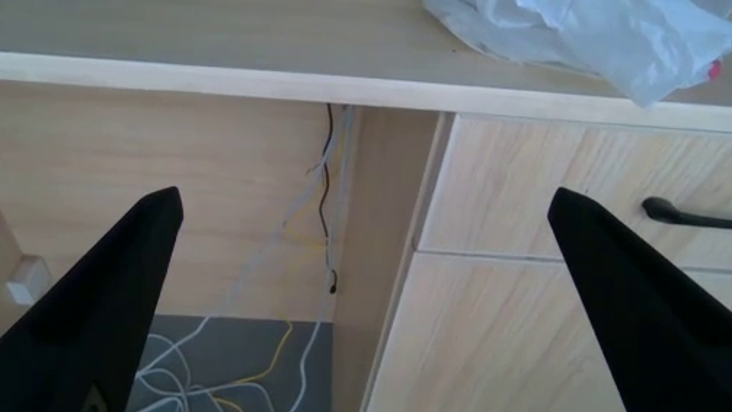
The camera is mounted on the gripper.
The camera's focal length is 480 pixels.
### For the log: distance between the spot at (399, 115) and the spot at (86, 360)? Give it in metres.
0.412 m

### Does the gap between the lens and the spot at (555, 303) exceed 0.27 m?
yep

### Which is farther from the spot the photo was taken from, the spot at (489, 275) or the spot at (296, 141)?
the spot at (296, 141)

